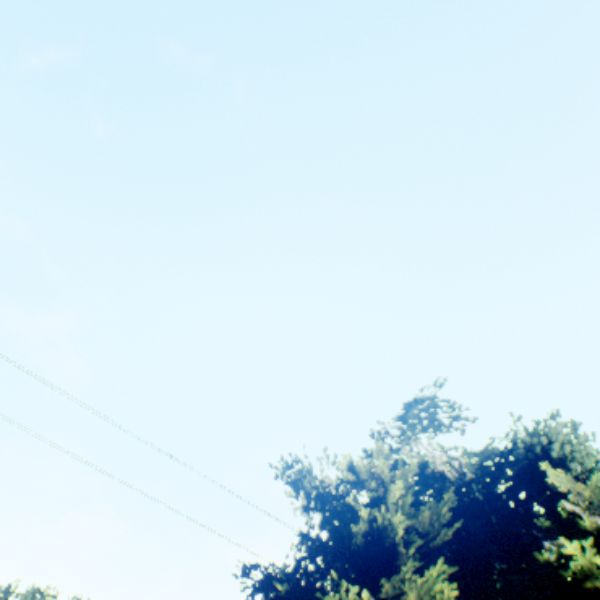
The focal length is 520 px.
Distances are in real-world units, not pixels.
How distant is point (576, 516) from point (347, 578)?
444 cm

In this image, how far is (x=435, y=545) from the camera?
33.9ft

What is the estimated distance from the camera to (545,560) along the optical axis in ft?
23.6

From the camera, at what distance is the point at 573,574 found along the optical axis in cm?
692

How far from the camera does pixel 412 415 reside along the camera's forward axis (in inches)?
584

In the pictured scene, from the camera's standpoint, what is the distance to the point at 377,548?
32.4 ft

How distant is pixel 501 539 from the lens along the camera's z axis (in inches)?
508

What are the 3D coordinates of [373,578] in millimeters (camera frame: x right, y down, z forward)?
(1294, 5149, 9557)

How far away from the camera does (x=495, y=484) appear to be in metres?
13.4

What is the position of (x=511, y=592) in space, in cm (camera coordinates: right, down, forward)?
(466, 662, 1197)

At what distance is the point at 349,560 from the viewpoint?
9.92m

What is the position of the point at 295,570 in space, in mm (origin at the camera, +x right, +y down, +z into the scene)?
(-190, 7161, 13485)

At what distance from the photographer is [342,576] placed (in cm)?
949
